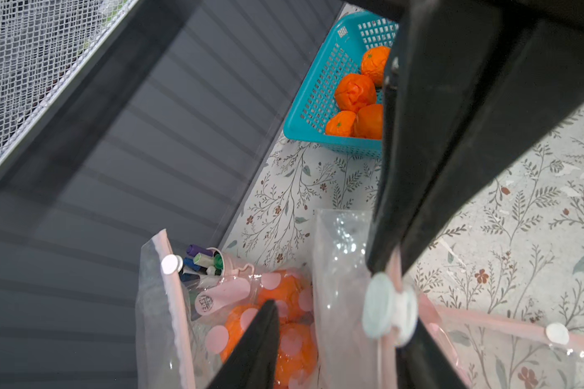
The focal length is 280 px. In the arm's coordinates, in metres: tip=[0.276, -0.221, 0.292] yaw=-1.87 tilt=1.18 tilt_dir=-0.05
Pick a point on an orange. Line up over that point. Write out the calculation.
Orange: pixel (356, 94)
Where the gripper would land: (479, 355)
Error right in the image: about -0.083 m
Error up in the image: about 0.354 m
Image right, in the arm's axes = (cos(yaw), sin(yaw)) = (cos(-1.87), sin(-1.87)) = (-0.295, -0.956)
Image up, in the arm's axes = (-sin(yaw), cos(yaw)) = (0.956, -0.295)
Move = error right * image right + error up * image up = -0.083 * (-0.295, -0.956) + 0.354 * (0.956, -0.295) = (0.363, -0.025) m
New position = tip + move = (0.276, -0.221) + (0.363, -0.025) = (0.639, -0.246) m
Distance to move = sqrt(0.363^2 + (-0.025)^2) = 0.364 m
Lined up to begin with (within 0.02 m)? 0.364 >= 0.02, so no
